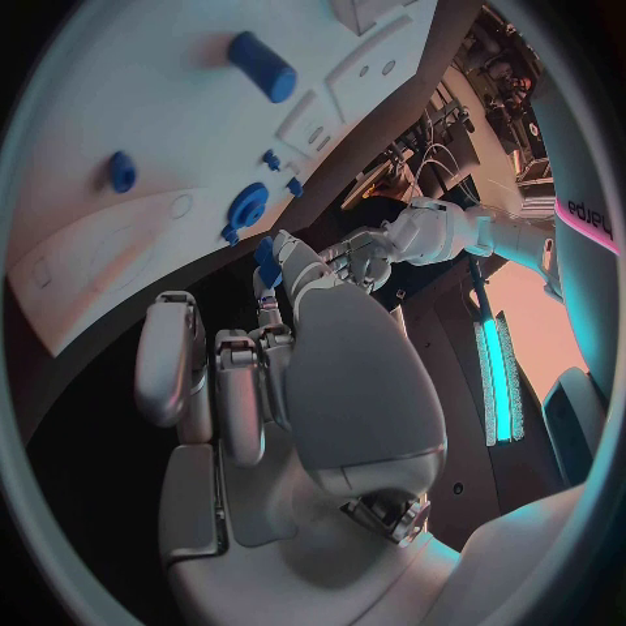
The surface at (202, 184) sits 11.4 centimetres from the camera.
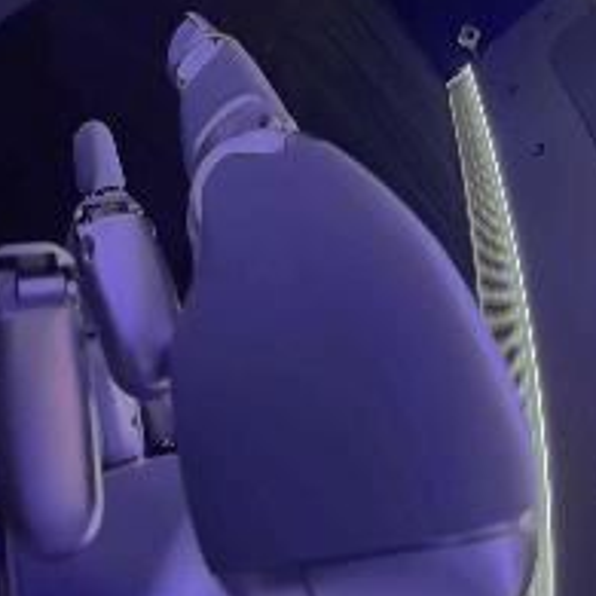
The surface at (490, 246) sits 176.6 centimetres from the camera.
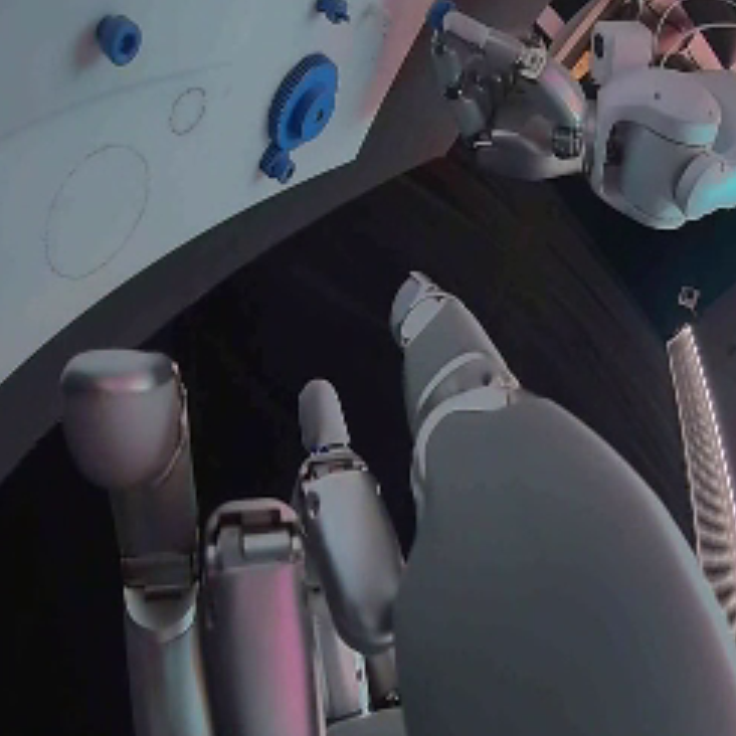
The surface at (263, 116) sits 26.3 centimetres from the camera.
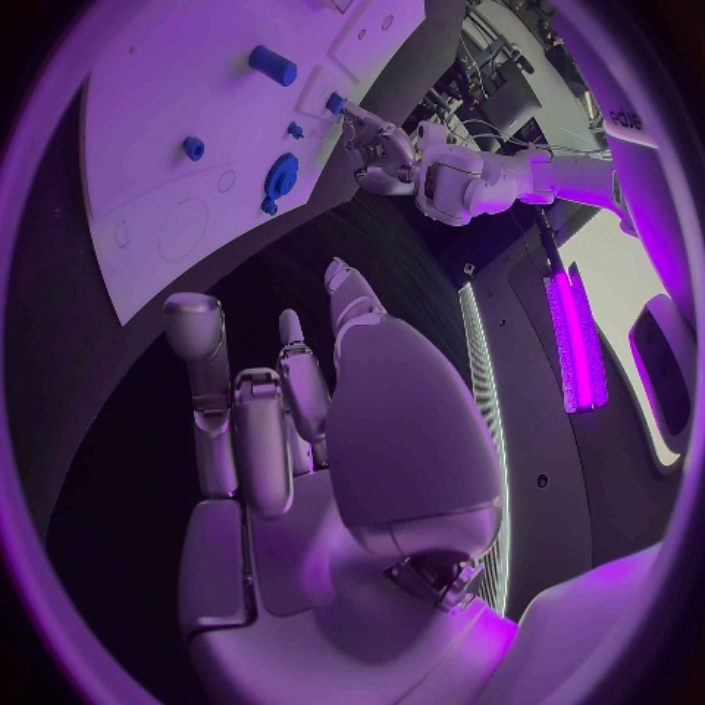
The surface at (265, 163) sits 19.4 centimetres from the camera.
